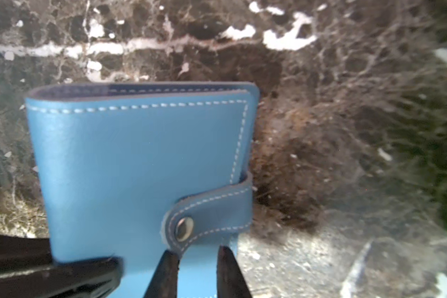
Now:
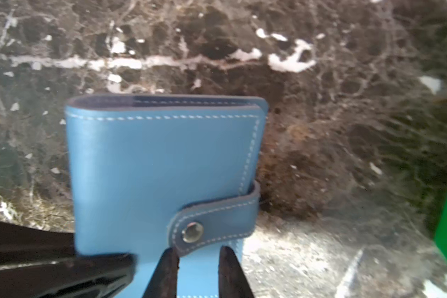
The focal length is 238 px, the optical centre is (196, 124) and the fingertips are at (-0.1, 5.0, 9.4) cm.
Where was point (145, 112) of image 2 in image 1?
[119, 101]
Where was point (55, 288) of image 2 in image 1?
out of view
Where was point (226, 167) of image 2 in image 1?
[215, 158]
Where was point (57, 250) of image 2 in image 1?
[30, 259]
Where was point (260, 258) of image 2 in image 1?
[259, 255]
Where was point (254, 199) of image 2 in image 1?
[247, 188]
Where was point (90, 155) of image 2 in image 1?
[59, 152]
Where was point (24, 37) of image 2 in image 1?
out of view
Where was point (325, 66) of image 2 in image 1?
[327, 42]
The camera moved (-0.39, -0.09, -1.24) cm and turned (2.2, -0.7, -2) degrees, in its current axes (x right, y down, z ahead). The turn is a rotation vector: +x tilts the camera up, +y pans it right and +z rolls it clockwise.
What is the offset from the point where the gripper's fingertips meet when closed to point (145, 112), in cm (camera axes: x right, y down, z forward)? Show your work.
In image 1: (119, 101)
Lens distortion: small
With the camera's turn undone = (119, 101) rotated by (-2.2, 0.7, 2) degrees = (123, 108)
Shift in x = 123 - 145 = -22 px
Pixels from centre = 123 - 196 = -73 px
Depth = (focal length × move right - pixels from centre × move ahead) / shift = (238 × (-0.39) - (-73) × (-1.24)) / (-22) = (-92.82 - 90.52) / (-22) = -183.34 / (-22) = 8.3 cm
Right of the camera = (x - centre x) × depth / focal length = (145 - 196) × 8.3 / 238 = -1.8 cm
Down from the camera = (y - centre y) × depth / focal length = (112 - 124) × 8.3 / 238 = -0.4 cm
From the fingertips = (right, down, depth) - fingertips = (-1.8, -0.4, 8.3) - (-0.1, 5.0, 9.4) = (-1.7, -5.4, -1.1) cm
Between the fingers? no
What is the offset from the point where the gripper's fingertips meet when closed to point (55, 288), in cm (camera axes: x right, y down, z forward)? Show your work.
In image 1: out of view, so can't triangulate
Depth ≈ 8.6 cm
Right of the camera ≈ -5.1 cm
Down from the camera ≈ 5.5 cm
From the fingertips = (right, down, depth) - fingertips = (-5.1, 5.5, 8.6) - (-0.1, 5.0, 9.4) = (-5.0, 0.5, -0.8) cm
Between the fingers? no
